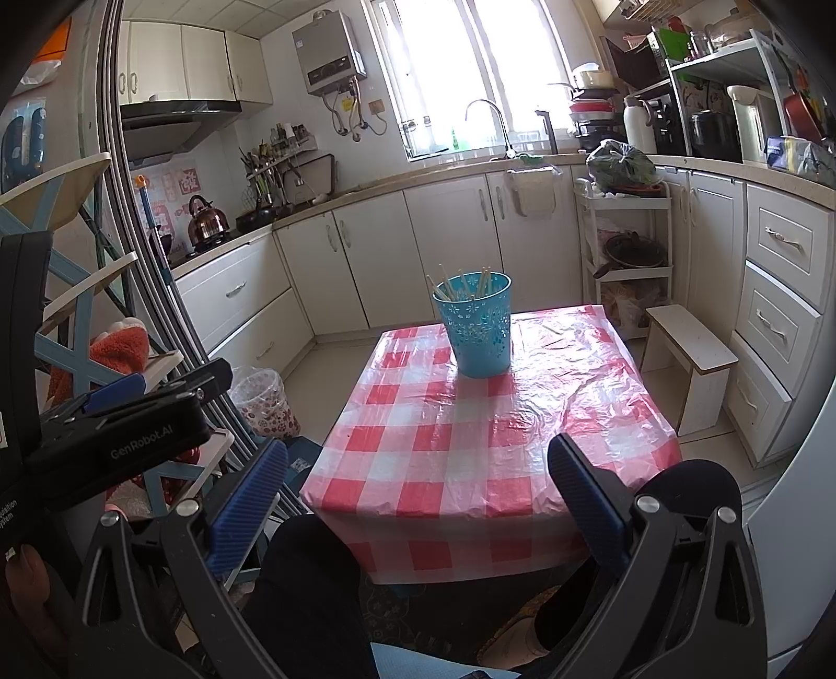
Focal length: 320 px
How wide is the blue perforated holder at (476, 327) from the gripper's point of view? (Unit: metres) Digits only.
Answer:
0.113
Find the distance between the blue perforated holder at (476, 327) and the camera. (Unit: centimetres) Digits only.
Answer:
50.6
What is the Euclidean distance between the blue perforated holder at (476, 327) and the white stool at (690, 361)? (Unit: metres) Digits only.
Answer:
0.678
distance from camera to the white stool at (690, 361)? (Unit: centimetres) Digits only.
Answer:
65.1
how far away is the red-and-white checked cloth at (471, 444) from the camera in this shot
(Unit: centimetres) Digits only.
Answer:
43.8
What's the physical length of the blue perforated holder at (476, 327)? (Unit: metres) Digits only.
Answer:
0.198
